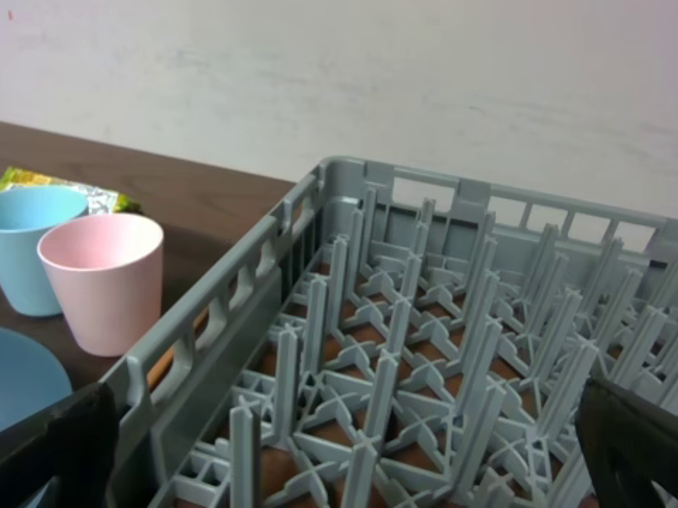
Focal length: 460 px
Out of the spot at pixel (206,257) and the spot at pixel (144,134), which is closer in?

The nearer one is the spot at pixel (206,257).

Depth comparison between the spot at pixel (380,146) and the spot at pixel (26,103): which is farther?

The more distant is the spot at pixel (26,103).

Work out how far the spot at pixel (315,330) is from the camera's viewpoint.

It's about 299 mm away.

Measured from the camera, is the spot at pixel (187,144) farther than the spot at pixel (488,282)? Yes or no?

yes

